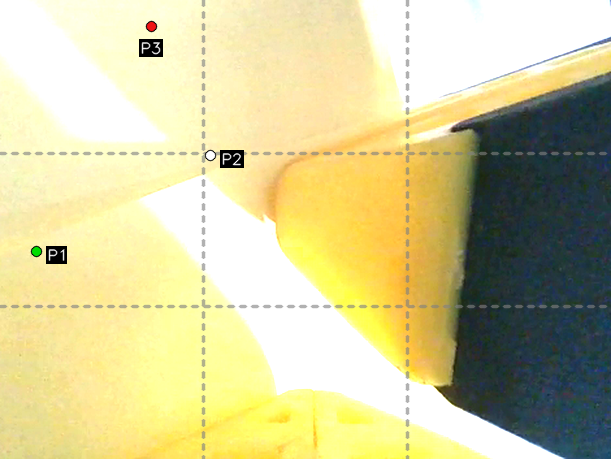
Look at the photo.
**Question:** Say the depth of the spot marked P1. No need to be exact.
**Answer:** 7 cm

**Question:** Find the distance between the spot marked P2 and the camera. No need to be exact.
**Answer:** 9 cm

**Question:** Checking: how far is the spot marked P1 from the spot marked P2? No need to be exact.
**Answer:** 3 cm

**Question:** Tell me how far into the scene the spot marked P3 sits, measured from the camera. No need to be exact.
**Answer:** 8 cm

